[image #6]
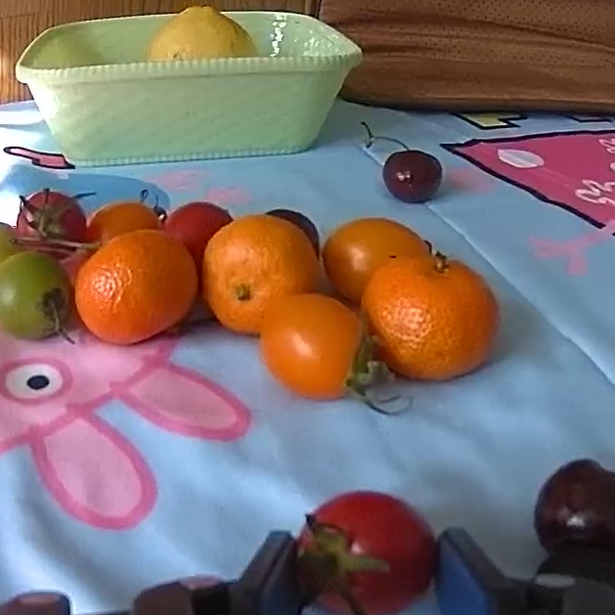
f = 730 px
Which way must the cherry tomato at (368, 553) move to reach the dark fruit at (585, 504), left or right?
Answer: right
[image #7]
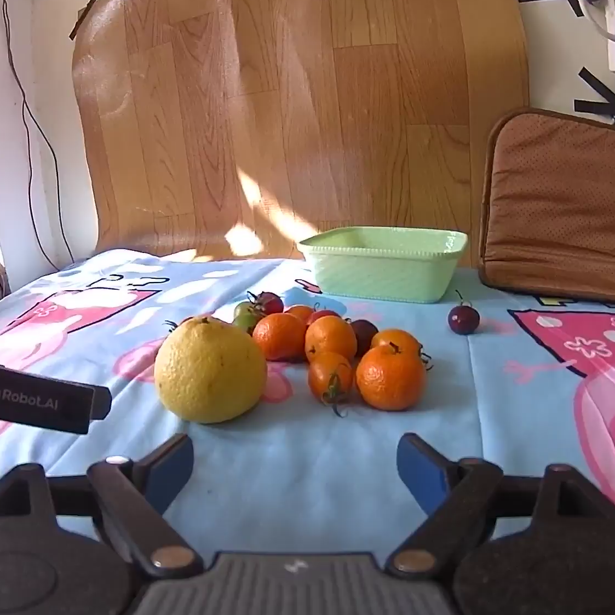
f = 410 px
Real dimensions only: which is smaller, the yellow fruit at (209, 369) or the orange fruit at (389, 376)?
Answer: orange fruit
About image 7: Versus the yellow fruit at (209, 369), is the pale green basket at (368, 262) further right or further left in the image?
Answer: right
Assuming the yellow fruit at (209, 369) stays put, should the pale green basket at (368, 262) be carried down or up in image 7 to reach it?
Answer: down
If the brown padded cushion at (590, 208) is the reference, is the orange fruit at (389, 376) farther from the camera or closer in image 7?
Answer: closer
